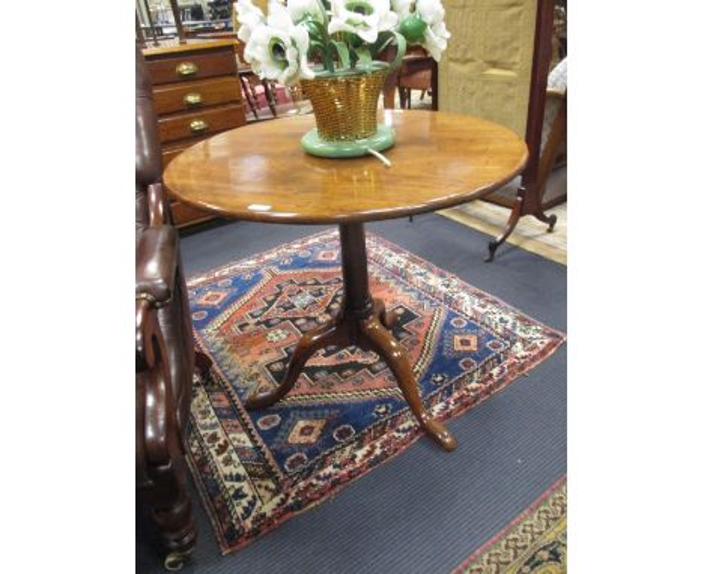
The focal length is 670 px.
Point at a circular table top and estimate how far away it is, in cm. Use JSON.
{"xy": [345, 185], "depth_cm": 141.1}
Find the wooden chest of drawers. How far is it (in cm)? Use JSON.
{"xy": [194, 99], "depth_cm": 288.7}
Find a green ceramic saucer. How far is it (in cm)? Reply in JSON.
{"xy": [348, 146], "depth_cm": 154.1}
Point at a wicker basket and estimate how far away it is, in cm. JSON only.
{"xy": [346, 102], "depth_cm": 148.7}
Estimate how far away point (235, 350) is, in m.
2.223
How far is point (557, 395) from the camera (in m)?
1.899
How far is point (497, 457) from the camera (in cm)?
172.1
